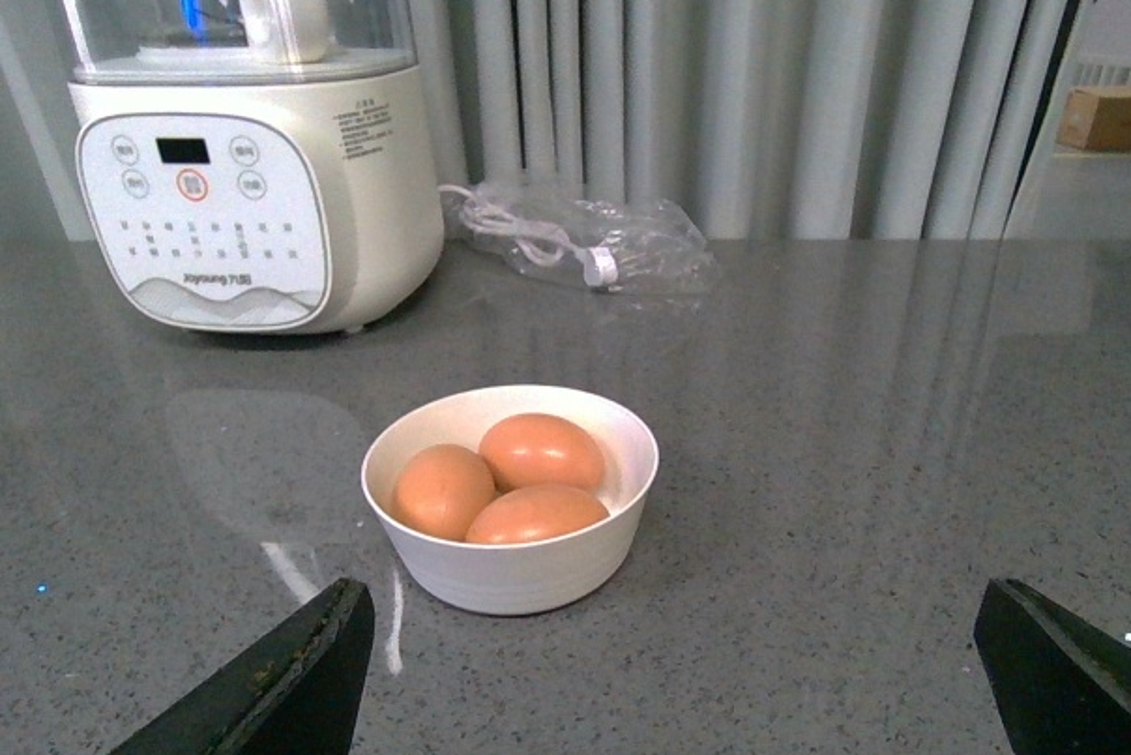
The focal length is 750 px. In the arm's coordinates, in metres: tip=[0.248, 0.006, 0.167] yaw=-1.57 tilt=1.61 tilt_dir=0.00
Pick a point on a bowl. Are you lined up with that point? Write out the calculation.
Bowl: at (534, 577)
Spot straight below the gripper: below the image
Offset right in the image ≈ -0.035 m
Offset up in the image ≈ 0.133 m
Image right, in the arm's axes = (cos(yaw), sin(yaw)) = (cos(-1.57), sin(-1.57)) = (0.001, -1.000)
Image up, in the arm's axes = (-sin(yaw), cos(yaw)) = (1.000, 0.001)
Move = offset right × image right + offset up × image up = -0.035 × (0.001, -1.000) + 0.133 × (1.000, 0.001) = (0.133, 0.035) m
New position = tip + move = (0.248, 0.006) + (0.133, 0.035) = (0.381, 0.041) m
Distance to move = √(0.133² + 0.035²) = 0.138 m
Lined up (within 0.02 m)? 0.138 ≥ 0.02, so no
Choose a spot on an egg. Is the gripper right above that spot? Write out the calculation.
Egg: at (543, 512)
Spot straight below the gripper: below the image
Offset right in the image ≈ -0.031 m
Offset up in the image ≈ 0.150 m
Image right, in the arm's axes = (cos(yaw), sin(yaw)) = (cos(-1.57), sin(-1.57)) = (0.001, -1.000)
Image up, in the arm's axes = (-sin(yaw), cos(yaw)) = (1.000, 0.001)
Move = offset right × image right + offset up × image up = -0.031 × (0.001, -1.000) + 0.150 × (1.000, 0.001) = (0.150, 0.031) m
New position = tip + move = (0.248, 0.006) + (0.150, 0.031) = (0.398, 0.037) m
Distance to move = √(0.150² + 0.031²) = 0.153 m
Lined up (within 0.02 m)? 0.153 ≥ 0.02, so no
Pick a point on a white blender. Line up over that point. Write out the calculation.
White blender: at (255, 150)
Spot straight below the gripper: below the image
Offset right in the image ≈ -0.205 m
Offset up in the image ≈ 0.370 m
Image right, in the arm's axes = (cos(yaw), sin(yaw)) = (cos(-1.57), sin(-1.57)) = (0.001, -1.000)
Image up, in the arm's axes = (-sin(yaw), cos(yaw)) = (1.000, 0.001)
Move = offset right × image right + offset up × image up = -0.205 × (0.001, -1.000) + 0.370 × (1.000, 0.001) = (0.370, 0.205) m
New position = tip + move = (0.248, 0.006) + (0.370, 0.205) = (0.618, 0.211) m
Distance to move = √(0.370² + 0.205²) = 0.423 m
Already lined up (within 0.02 m)? 0.423 ≥ 0.02, so no
